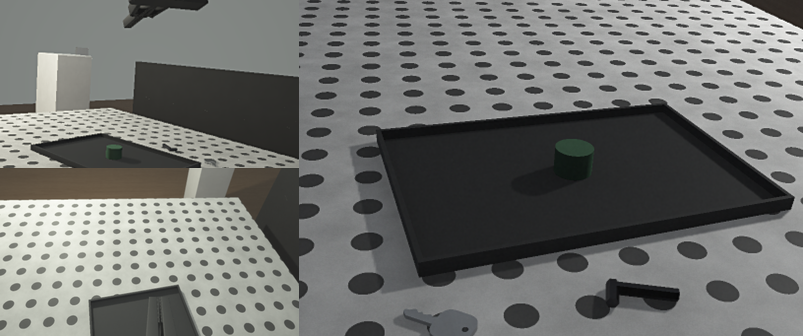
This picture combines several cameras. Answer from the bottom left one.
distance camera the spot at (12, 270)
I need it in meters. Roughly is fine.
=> 0.53 m or so.
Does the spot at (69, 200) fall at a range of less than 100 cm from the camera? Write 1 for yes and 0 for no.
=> 1
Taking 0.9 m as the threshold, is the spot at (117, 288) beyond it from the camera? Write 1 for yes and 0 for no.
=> 0
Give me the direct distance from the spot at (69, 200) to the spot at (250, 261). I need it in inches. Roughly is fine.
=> About 24 in, straight-line.
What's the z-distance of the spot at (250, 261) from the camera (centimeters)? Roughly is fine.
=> Approximately 59 cm.
